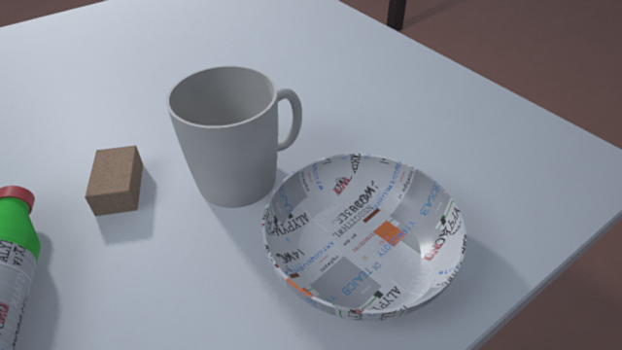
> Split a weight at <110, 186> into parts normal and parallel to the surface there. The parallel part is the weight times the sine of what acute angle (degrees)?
0
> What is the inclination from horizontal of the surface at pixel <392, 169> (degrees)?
78
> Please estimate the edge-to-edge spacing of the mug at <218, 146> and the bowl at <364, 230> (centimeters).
2
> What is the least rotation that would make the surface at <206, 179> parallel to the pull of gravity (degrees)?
6
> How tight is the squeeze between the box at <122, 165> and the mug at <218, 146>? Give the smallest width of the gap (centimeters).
5
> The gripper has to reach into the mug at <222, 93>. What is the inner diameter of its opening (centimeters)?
9
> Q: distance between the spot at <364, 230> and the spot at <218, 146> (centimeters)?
15
